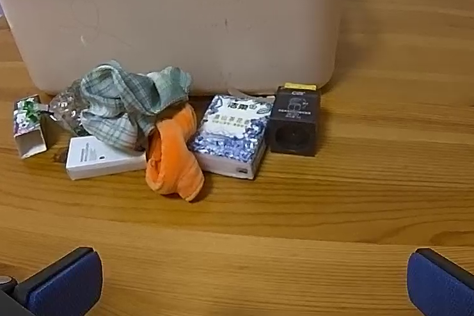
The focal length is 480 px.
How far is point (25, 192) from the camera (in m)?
0.33
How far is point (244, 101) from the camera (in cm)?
36.5
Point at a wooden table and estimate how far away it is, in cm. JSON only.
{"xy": [393, 192], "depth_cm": 32.2}
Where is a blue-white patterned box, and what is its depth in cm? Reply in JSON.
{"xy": [233, 135], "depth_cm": 34.0}
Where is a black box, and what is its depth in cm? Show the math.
Pixel: (295, 119)
Endpoints: (291, 154), (296, 84)
Size in pixels = √((296 - 291)² + (154 - 84)²) = 70 px
Real size ≈ 5.4 cm
Distance = focal length · real size / size in pixels = 480 · 5.4 / 70 = 37.0 cm
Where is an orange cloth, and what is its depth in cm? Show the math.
Pixel: (175, 164)
Endpoints: (166, 116), (177, 196)
Size in pixels = √((177 - 166)² + (196 - 116)²) = 81 px
Real size ≈ 5.5 cm
Distance = focal length · real size / size in pixels = 480 · 5.5 / 81 = 32.6 cm
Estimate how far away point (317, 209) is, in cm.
31.4
